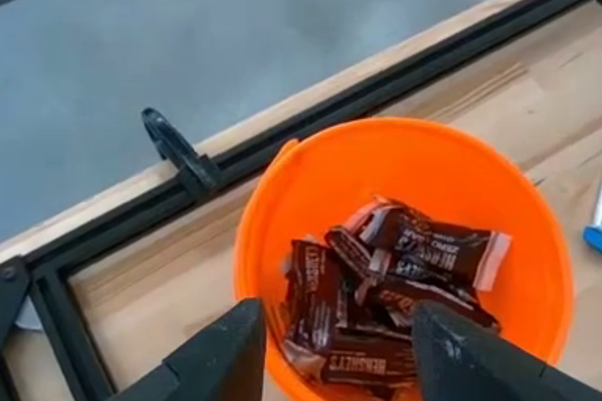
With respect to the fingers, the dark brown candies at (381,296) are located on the right.
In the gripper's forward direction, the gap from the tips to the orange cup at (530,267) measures 0.129 m.
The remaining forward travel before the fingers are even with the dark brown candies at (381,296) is 0.135 m.
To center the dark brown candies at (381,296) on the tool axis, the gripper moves 0.032 m right and 0.060 m down.
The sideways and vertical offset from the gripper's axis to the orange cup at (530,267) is 0.102 m right and 0.041 m down.
